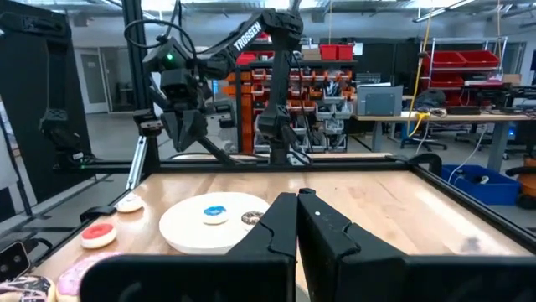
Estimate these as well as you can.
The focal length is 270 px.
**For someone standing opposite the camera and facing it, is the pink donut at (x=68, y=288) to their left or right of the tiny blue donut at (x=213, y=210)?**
right

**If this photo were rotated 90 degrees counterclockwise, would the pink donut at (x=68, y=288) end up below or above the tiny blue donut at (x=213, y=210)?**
below

